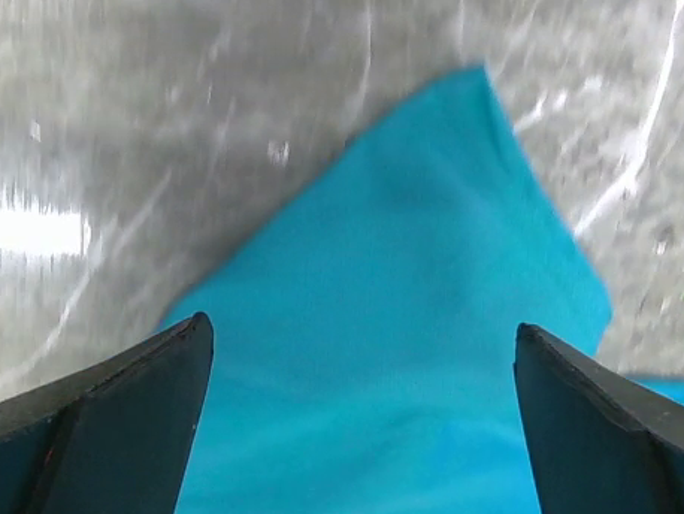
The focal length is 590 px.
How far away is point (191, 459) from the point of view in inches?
8.81

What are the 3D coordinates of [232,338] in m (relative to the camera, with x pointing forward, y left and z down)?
(0.210, 0.039, 0.029)

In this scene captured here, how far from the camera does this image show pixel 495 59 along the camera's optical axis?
0.20 metres

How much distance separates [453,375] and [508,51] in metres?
0.13

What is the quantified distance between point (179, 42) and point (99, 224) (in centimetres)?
6.0

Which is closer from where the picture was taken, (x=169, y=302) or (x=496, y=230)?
(x=169, y=302)

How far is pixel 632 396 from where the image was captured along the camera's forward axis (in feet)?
0.30

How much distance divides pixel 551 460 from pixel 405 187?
114mm

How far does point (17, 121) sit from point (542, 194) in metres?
0.18

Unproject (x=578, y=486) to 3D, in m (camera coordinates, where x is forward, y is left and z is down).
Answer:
(0.097, -0.041, 0.040)

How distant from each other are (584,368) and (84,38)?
0.496 ft

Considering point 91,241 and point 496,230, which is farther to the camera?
point 496,230

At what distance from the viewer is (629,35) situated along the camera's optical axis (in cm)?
20.8

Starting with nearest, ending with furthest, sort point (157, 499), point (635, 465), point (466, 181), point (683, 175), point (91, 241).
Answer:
point (635, 465), point (157, 499), point (91, 241), point (466, 181), point (683, 175)

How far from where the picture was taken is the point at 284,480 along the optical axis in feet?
0.77

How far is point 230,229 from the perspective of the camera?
195 millimetres

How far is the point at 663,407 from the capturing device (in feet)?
0.29

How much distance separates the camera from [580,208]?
0.762 feet

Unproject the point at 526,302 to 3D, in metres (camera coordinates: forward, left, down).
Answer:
(0.238, -0.077, 0.019)

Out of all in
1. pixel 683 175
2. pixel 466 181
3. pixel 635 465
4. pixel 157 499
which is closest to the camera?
pixel 635 465

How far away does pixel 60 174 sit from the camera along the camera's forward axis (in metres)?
0.17

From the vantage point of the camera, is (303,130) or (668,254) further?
(668,254)
